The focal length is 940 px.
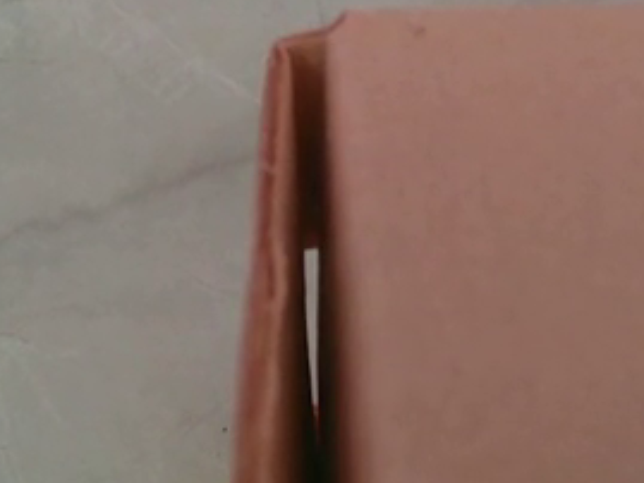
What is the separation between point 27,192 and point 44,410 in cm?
3.3

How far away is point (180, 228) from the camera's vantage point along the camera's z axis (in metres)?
0.15

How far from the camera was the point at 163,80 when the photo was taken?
0.15 meters

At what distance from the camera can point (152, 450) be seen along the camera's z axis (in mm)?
140

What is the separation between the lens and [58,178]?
147mm

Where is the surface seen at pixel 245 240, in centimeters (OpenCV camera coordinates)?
(-1.2, 0.0, 14.6)

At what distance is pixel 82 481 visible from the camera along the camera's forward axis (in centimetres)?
13.8

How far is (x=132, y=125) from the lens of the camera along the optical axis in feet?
0.49

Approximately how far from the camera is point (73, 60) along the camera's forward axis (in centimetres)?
15.0

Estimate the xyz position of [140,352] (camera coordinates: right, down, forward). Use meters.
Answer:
(-0.027, 0.017, 0.142)

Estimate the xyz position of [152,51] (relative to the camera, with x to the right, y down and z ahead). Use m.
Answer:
(-0.028, -0.031, 0.151)

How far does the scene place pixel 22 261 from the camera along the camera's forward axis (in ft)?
0.47

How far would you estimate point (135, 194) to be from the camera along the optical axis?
0.15 metres
